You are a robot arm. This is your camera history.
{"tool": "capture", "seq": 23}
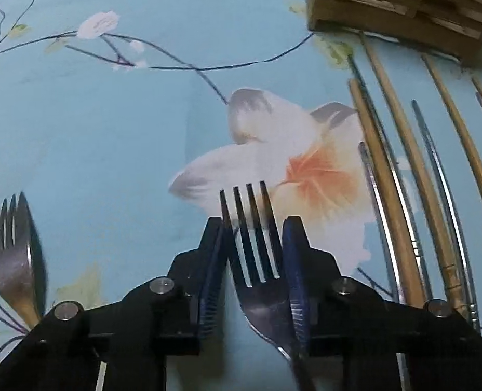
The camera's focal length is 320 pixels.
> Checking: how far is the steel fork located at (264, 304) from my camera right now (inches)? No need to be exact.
5 in
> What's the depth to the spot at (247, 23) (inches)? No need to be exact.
7 in
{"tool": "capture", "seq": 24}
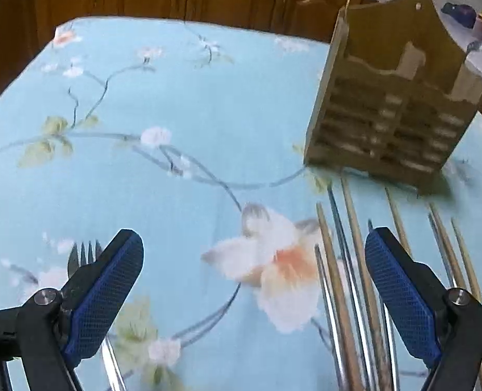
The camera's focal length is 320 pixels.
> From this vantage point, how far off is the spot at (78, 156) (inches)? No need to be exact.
10 in
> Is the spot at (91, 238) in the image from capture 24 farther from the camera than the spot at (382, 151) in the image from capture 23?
yes
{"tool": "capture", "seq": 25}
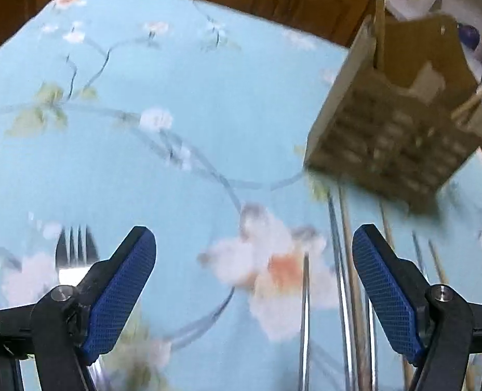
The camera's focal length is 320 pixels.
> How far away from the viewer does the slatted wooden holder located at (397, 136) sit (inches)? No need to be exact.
10 in
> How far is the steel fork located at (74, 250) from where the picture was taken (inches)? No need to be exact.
7 in
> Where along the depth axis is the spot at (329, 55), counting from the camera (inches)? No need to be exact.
19 in
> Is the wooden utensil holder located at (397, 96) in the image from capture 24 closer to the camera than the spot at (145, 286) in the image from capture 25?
no
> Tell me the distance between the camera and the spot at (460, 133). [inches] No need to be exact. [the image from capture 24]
10 in
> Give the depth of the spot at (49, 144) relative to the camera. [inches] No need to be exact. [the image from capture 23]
6 in
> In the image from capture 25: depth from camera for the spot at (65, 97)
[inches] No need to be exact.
10 in
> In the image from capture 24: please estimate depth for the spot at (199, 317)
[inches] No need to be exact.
8 in
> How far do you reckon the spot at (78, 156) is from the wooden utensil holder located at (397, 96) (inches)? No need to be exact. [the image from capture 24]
11 in
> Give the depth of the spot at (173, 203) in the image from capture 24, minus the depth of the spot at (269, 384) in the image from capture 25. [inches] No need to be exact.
3 in
